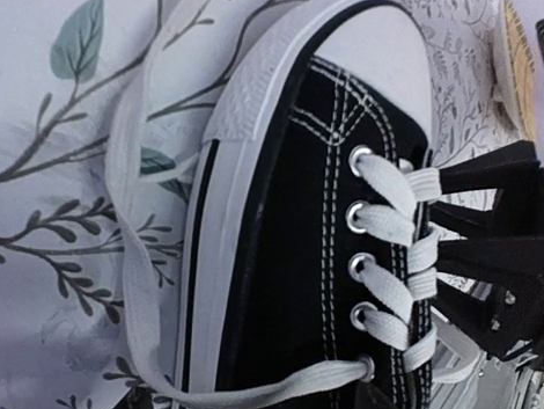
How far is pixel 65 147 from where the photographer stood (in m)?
0.09

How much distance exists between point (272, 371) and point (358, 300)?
3.3 cm

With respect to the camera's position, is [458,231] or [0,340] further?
[458,231]

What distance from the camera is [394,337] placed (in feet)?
0.36

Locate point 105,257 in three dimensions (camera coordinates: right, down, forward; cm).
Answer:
(-4.6, 1.5, 10.1)

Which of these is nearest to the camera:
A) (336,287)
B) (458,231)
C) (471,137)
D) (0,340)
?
(0,340)

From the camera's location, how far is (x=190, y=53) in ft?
0.39

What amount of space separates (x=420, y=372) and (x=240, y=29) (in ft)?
0.43

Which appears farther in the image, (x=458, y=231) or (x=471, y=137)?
(x=471, y=137)

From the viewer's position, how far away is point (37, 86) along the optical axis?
0.282ft

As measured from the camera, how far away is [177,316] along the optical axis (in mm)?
117

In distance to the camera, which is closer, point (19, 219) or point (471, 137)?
point (19, 219)

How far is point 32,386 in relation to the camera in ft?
0.28

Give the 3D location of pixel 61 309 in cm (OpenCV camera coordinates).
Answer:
(-5.6, 2.8, 9.2)

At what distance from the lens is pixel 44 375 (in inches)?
3.44

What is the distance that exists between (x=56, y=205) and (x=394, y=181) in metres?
0.10

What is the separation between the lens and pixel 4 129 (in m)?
0.08

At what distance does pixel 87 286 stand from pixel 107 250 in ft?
0.04

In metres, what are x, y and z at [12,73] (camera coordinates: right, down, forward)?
(-0.065, -0.033, 0.081)

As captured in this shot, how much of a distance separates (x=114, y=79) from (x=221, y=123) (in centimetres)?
3.4

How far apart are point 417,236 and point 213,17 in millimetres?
101

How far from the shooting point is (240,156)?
0.11m

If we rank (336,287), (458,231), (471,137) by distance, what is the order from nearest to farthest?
1. (336,287)
2. (458,231)
3. (471,137)
